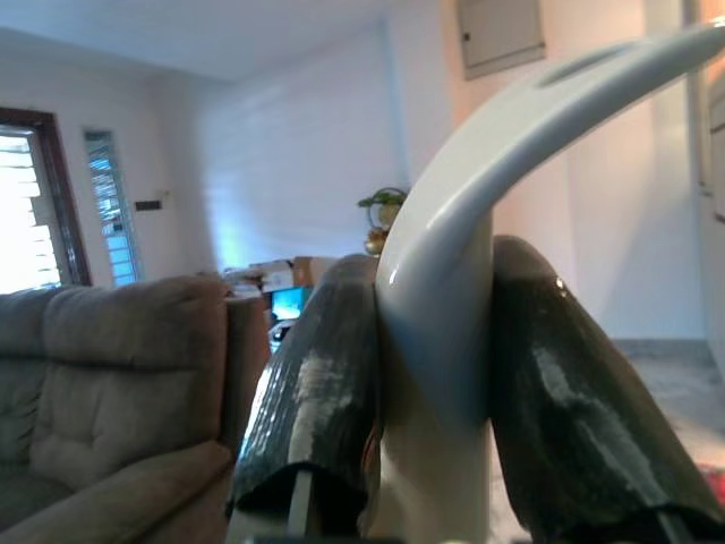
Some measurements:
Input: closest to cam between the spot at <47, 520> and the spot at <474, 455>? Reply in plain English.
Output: The spot at <474, 455> is in front.
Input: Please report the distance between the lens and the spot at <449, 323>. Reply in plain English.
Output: I'd estimate 6.9 cm.
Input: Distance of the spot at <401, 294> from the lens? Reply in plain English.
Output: Depth: 6.9 cm.
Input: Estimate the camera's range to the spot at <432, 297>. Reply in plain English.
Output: Somewhere near 6.7 cm.
